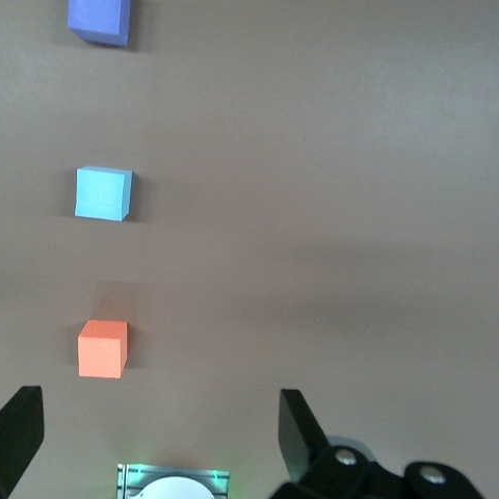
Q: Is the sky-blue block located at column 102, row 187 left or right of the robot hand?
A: Left.
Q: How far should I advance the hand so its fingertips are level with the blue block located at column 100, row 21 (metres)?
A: 0.327 metres.
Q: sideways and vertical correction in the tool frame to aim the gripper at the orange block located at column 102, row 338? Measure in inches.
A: 4.4 inches to the left, then 4.3 inches down.
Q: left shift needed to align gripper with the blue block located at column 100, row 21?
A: Yes.
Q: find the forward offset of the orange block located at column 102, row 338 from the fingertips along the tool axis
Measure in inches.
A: 15.5 inches.
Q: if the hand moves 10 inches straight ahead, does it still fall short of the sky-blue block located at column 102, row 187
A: Yes.
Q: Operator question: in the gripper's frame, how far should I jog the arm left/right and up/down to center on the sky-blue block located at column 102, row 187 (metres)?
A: 0.098 metres to the left, then 0.099 metres up.
